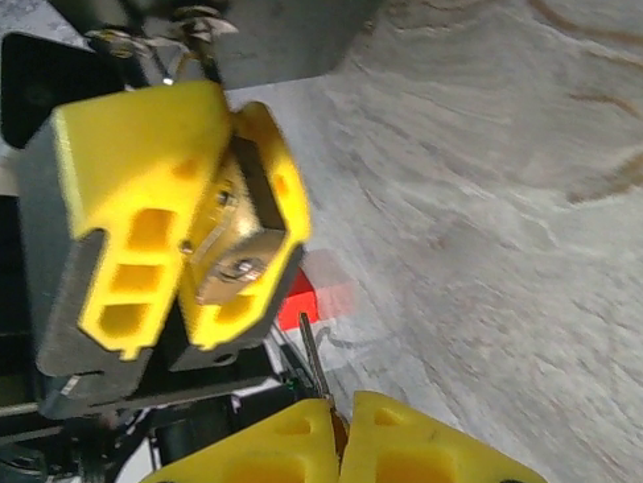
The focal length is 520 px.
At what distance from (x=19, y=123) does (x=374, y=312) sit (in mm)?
174

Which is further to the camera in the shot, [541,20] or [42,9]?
[42,9]

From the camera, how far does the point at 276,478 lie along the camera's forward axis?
0.241 ft

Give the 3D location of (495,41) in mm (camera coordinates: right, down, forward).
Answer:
(43, -50, 125)

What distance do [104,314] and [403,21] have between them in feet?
0.416

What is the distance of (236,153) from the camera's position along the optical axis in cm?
11.0

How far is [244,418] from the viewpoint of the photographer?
0.463 metres

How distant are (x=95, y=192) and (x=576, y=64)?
9.9 cm

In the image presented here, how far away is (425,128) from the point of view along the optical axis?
169mm

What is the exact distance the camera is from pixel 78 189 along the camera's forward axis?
10.1 centimetres

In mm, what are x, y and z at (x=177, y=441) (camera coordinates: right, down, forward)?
(-119, 166, 432)

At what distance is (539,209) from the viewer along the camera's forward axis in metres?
0.123

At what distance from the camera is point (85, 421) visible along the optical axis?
0.524 ft

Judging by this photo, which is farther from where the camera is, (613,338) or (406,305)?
(406,305)

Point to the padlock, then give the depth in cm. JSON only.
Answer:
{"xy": [238, 264], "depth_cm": 11.5}

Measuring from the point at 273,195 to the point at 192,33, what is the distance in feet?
0.214

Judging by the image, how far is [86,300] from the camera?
11.0cm

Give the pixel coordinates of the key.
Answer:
[309, 350]

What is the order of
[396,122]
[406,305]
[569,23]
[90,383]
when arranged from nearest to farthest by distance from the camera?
[569,23]
[90,383]
[396,122]
[406,305]
